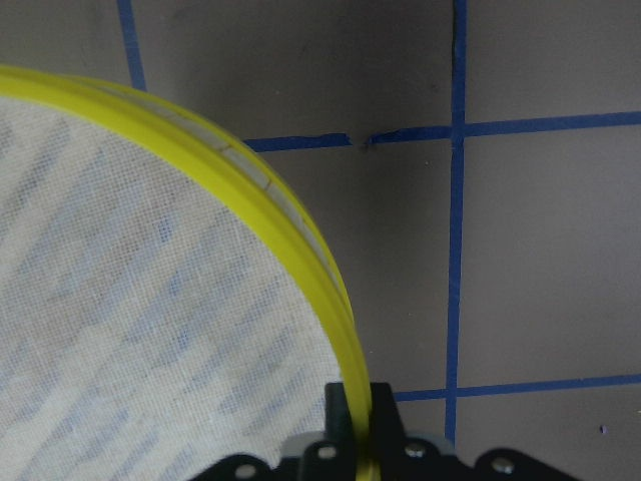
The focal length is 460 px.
<question>In this picture, how far from the camera is pixel <543, 40>, in centimeters? Number only.</question>
<answer>33.9</answer>
<question>Work out whether pixel <122, 304> or pixel <241, 77> is the more distant one.</question>
<answer>pixel <241, 77></answer>
<question>Need depth of pixel <196, 408> from the camera. (in centimeters) Number only.</question>
<answer>17.5</answer>
